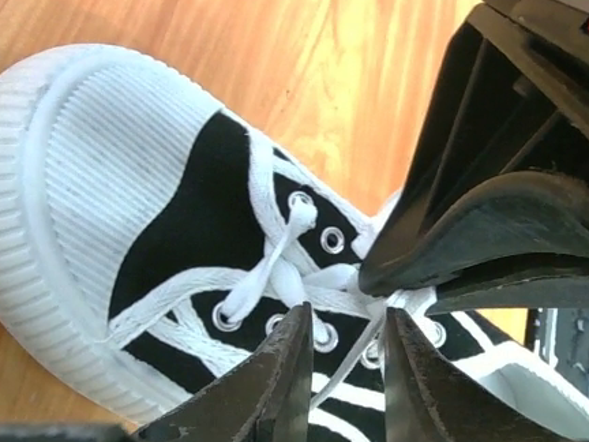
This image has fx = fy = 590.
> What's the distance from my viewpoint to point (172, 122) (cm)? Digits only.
17
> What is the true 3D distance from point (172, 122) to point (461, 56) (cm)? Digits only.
8
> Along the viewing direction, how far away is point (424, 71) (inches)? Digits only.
12
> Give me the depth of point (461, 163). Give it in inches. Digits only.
5
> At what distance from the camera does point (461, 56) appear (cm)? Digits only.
14
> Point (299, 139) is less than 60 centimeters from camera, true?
Yep
